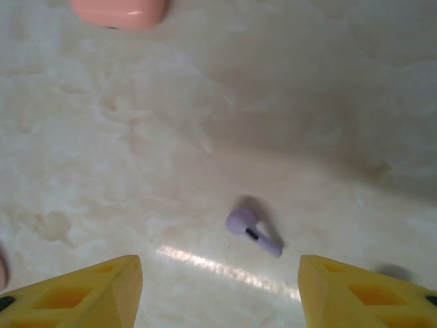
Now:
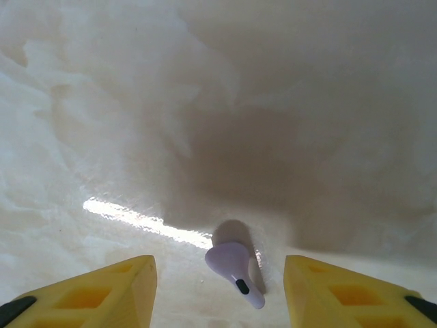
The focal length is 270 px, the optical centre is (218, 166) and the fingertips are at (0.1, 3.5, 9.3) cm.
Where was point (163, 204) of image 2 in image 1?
[197, 189]
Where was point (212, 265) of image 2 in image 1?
[230, 228]
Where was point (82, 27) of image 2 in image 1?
[145, 83]
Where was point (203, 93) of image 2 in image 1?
[215, 109]
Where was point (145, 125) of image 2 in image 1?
[182, 135]
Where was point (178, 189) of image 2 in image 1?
[206, 176]
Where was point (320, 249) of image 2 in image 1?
[315, 208]
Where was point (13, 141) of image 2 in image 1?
[107, 158]
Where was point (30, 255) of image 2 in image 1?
[114, 238]
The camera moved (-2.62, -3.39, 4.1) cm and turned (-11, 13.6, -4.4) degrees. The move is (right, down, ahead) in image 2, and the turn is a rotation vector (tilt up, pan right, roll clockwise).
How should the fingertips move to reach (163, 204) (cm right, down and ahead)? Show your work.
In image 1: (197, 189)
Lens distortion: small
Without the rotation = (197, 189) rotated by (11, -13.6, 4.4) degrees = (130, 132)
Parallax in y = 132 − 204 = -72 px
Pixels from centre = 132 − 166 = -34 px
Depth = (focal length × move down − pixels from centre × move ahead) / parallax = (270 × (-3.39) − (-34) × 4.1) / (-72) = (-915.3 − (-139.4)) / (-72) = -775.9 / (-72) = 10.8 cm
Right of the camera = (x − centre x) × depth / focal length = (163 − 218) × 10.8 / 270 = -2.2 cm
Down from the camera = (y − centre y) × depth / focal length = (204 − 166) × 10.8 / 270 = 1.5 cm
Offset = (right, down, depth) − fingertips = (-2.2, 1.5, 10.8) − (0.1, 3.5, 9.3) = (-2.3, -2.0, 1.5) cm
Between the fingers? no
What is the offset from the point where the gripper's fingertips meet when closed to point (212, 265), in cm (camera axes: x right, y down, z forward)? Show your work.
In image 1: (230, 228)
Lens distortion: small
Without the rotation = (230, 228) rotated by (11, -13.6, 4.4) degrees = (163, 174)
Parallax in y = 174 − 265 = -91 px
Pixels from centre = 174 − 166 = 8 px
Depth = (focal length × move down − pixels from centre × move ahead) / parallax = (270 × (-3.39) − 8 × 4.1) / (-91) = (-915.3 − 32.8) / (-91) = -948.1 / (-91) = 10.4 cm
Right of the camera = (x − centre x) × depth / focal length = (212 − 218) × 10.4 / 270 = -0.2 cm
Down from the camera = (y − centre y) × depth / focal length = (265 − 166) × 10.4 / 270 = 3.8 cm
Offset = (right, down, depth) − fingertips = (-0.2, 3.8, 10.4) − (0.1, 3.5, 9.3) = (-0.3, 0.3, 1.1) cm
Between the fingers? maybe
